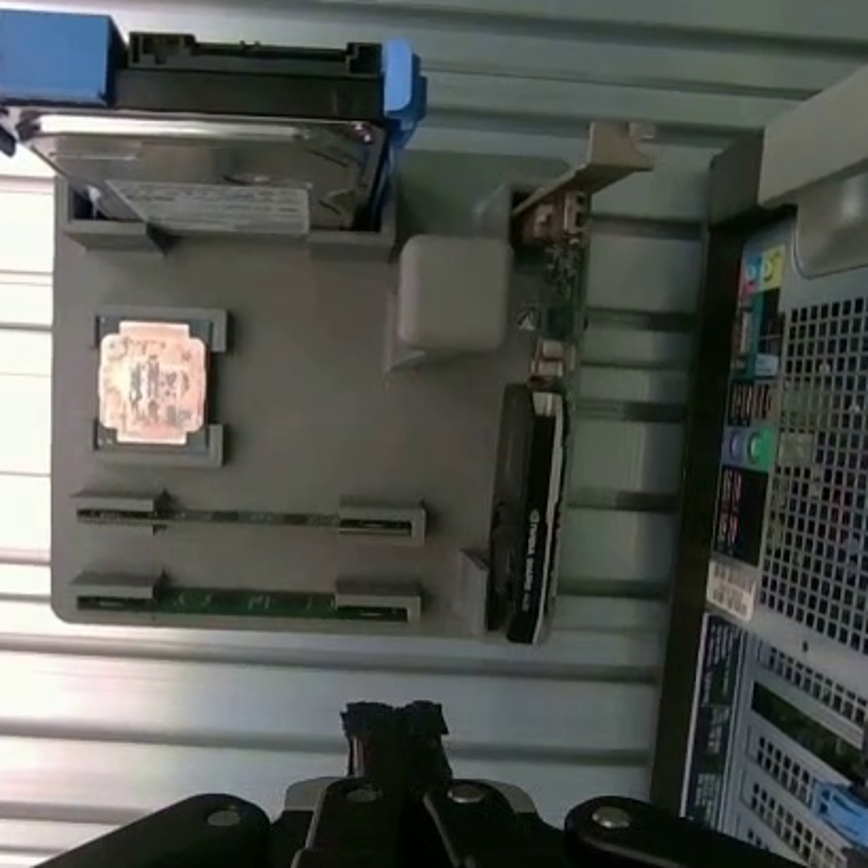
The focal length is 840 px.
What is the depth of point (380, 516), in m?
0.34
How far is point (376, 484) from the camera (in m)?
0.36
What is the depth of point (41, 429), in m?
0.36
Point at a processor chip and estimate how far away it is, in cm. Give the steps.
Position in the image: (153, 363)
Edge pixels: (149, 442), (155, 323)
Size in the image = √((155 - 149)² + (442 - 323)²) = 119 px
True size ≈ 4.8 cm
Depth = focal length · true size / size in the image = 840 · 4.8 / 119 = 33.9 cm
